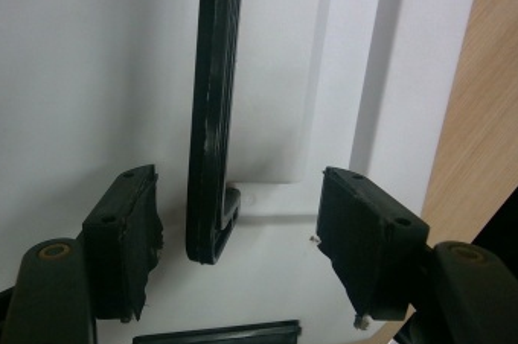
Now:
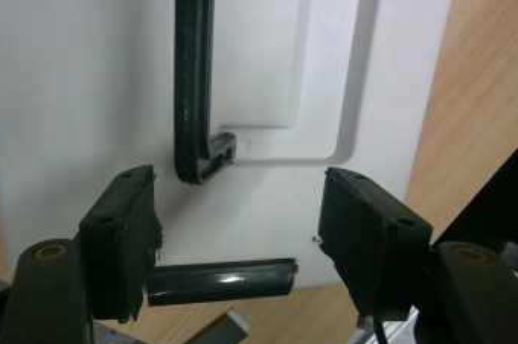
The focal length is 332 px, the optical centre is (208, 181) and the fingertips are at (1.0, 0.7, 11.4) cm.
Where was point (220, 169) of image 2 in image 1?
[228, 235]
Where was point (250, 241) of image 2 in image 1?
[250, 303]
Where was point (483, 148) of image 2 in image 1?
[478, 197]
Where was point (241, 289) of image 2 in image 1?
out of view
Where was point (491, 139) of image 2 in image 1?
[485, 188]
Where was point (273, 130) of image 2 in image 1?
[280, 185]
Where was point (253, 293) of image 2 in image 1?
out of view
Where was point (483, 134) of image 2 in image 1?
[478, 184]
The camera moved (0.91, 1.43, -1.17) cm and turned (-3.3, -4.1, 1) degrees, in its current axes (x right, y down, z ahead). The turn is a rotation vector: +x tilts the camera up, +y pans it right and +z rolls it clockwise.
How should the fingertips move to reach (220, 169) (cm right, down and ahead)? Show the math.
Match in image 1: (228, 235)
Lens distortion: small
Without the rotation = (228, 235) rotated by (3.3, 4.1, -1) degrees = (253, 215)
Shift in y = 215 - 169 = 46 px
Pixels from centre = 215 - 181 = 34 px
Depth = (focal length · move down - pixels from centre · move ahead) / shift = (332 · 1.43 - 34 · (-1.17)) / 46 = (474.76 - (-39.78)) / 46 = 514.54 / 46 = 11.2 cm
Right of the camera = (x - centre x) · depth / focal length = (220 - 208) · 11.2 / 332 = 0.4 cm
Down from the camera = (y - centre y) · depth / focal length = (169 - 181) · 11.2 / 332 = -0.4 cm
From the fingertips = (right, down, depth) - fingertips = (0.4, -0.4, 11.2) - (1.0, 0.7, 11.4) = (-0.6, -1.1, -0.2) cm
Between the fingers? maybe
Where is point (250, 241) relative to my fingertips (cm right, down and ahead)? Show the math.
Match in image 1: (250, 303)
Lens distortion: small
Without the rotation = (250, 303) rotated by (3.3, 4.1, -1) degrees = (275, 282)
Shift in y = 282 - 241 = 41 px
Pixels from centre = 282 - 181 = 101 px
Depth = (focal length · move down - pixels from centre · move ahead) / shift = (332 · 1.43 - 101 · (-1.17)) / 41 = (474.76 - (-118.17)) / 41 = 592.93 / 41 = 14.5 cm
Right of the camera = (x - centre x) · depth / focal length = (250 - 208) · 14.5 / 332 = 1.8 cm
Down from the camera = (y - centre y) · depth / focal length = (241 - 181) · 14.5 / 332 = 2.6 cm
From the fingertips = (right, down, depth) - fingertips = (1.8, 2.6, 14.5) - (1.0, 0.7, 11.4) = (0.8, 1.9, 3.1) cm
Between the fingers? no
